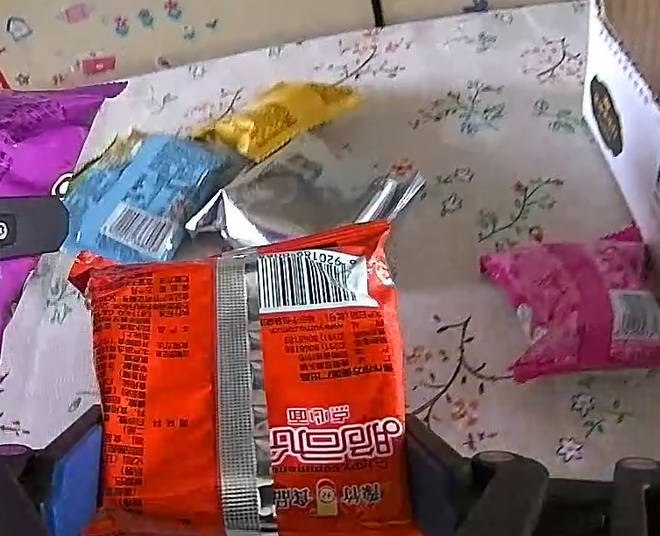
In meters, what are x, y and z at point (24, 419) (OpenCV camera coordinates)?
(-0.127, 0.064, 0.247)

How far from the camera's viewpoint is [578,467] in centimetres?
19.9

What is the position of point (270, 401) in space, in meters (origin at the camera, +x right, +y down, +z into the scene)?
(-0.011, 0.026, 0.125)

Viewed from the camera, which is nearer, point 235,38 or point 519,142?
point 519,142

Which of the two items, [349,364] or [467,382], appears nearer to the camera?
[349,364]

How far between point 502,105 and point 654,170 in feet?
0.374

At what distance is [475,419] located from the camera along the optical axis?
0.218 meters

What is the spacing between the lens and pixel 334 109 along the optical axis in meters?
0.308

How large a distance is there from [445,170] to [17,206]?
19.3cm

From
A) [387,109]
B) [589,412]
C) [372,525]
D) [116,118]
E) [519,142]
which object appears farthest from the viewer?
[116,118]

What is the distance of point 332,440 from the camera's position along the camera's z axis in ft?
0.399

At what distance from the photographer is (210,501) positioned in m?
0.117

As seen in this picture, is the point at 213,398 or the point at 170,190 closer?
the point at 213,398

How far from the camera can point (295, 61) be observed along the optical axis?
0.385 metres

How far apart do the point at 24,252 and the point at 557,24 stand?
334mm

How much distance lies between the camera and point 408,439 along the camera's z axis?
0.121 m

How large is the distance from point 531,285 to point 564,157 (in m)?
0.099

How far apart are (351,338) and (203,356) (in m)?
0.030

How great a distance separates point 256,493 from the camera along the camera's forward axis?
0.118 metres

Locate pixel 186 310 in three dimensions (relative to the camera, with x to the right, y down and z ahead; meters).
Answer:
(-0.030, 0.009, 0.133)

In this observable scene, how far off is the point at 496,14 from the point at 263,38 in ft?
0.491

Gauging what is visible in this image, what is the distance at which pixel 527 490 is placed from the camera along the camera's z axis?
8.4 centimetres

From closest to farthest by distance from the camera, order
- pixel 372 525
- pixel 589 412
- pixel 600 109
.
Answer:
1. pixel 372 525
2. pixel 589 412
3. pixel 600 109
